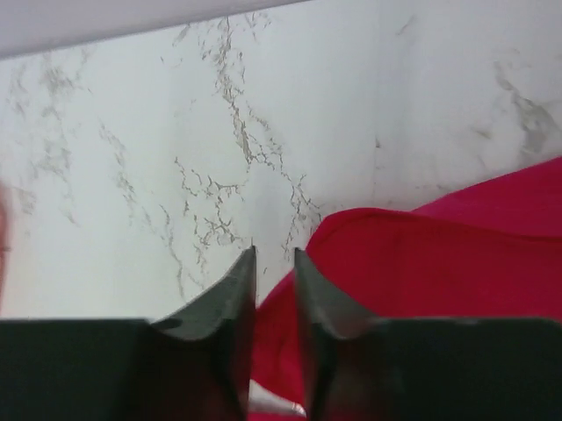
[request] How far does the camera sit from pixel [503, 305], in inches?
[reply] 5.3 in
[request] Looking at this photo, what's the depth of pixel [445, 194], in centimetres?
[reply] 16.9 cm
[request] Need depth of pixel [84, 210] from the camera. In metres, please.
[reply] 0.256 m
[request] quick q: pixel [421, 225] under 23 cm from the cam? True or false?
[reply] True
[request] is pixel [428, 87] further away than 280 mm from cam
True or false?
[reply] False
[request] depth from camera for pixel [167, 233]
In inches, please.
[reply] 8.9 in
